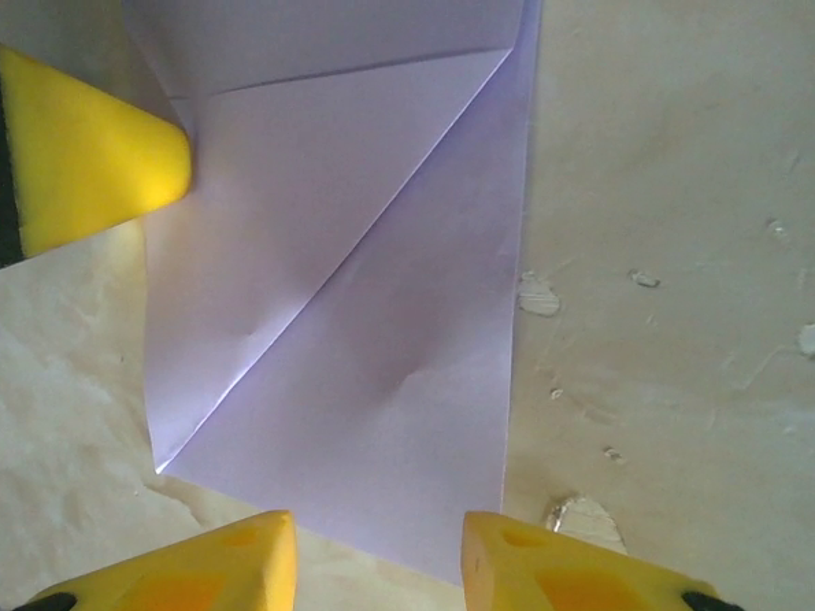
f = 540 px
I need to point straight at the paper at x=332, y=270. How much left/right, how much up/down?
left 0.010 meters, up 0.036 meters
How far does the hand have to reach forward to get level with the paper at x=332, y=270?
0.036 meters
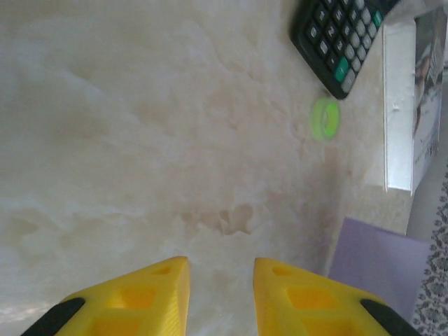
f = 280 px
I need to point straight at the book at x=413, y=41. How much left/right, how much up/down?
right 0.252 meters, up 0.067 meters
How far does the hand have to reach forward to get level with the book at x=413, y=41?
0.329 meters
